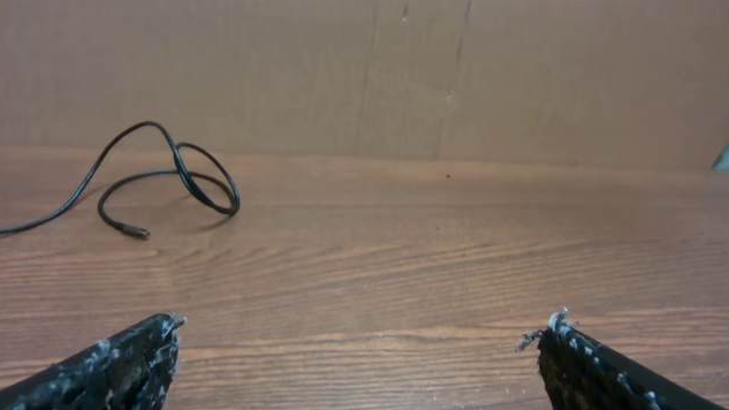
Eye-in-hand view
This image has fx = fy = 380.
The brown cardboard wall at 374,67 from pixel 529,95, distance in cm? Round it. Write numbers in words.
twenty-nine centimetres
Pixel 633,325 from pixel 319,69, distance in cm? Round it. Write numbers in words.
fifty-one centimetres
Pixel 144,199 from pixel 46,134, distance in cm? Round it. Write numbers in words.
twenty-three centimetres
Pixel 659,86 from pixel 685,69, distance in cm? Round it. Write numbers in words.
five centimetres
Nearer to camera: pixel 659,86, or the brown cardboard wall at 374,67?
the brown cardboard wall at 374,67
